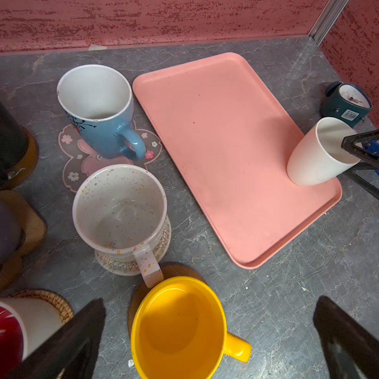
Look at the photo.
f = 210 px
How much further along its pointing direction must the tool tip go to reach the level of the yellow cup seen at [174, 328]?

approximately 10.2 centimeters

Which way, and how far, should the hand shift sideways to be centered on the light blue cup seen at [99, 111]?

left by 15.8 centimeters

Work out how far left or right the yellow cup seen at [174, 328] is from the claw.

left by 4.1 centimeters

In order to align with the speckled cup seen at [119, 210], should the arm translate left or right?

left

what's the forward distance to the light blue cup seen at [99, 111] from the fingertips along the gripper's axis

approximately 26.7 centimeters

